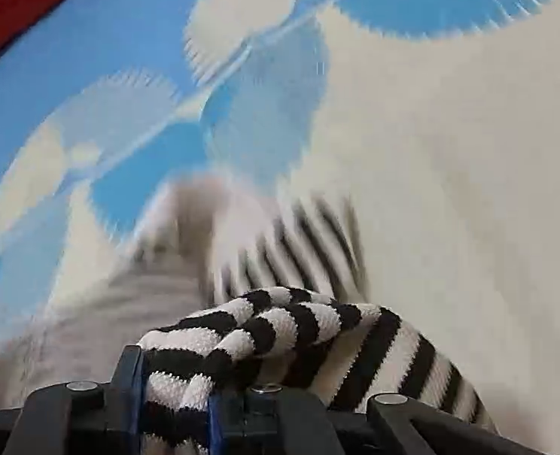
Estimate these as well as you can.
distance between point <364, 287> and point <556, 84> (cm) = 19.3
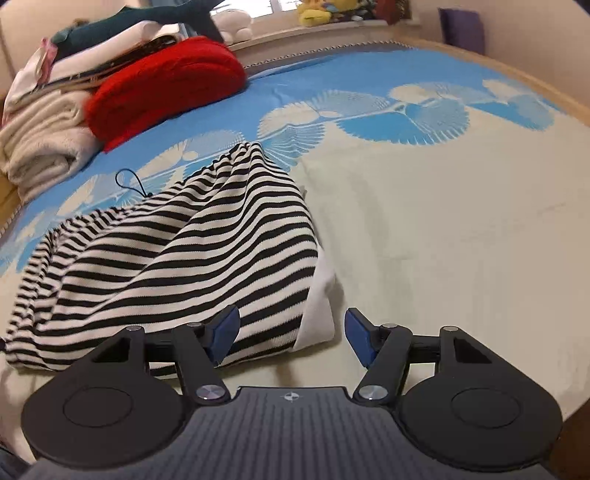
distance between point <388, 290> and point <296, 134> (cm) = 34.4
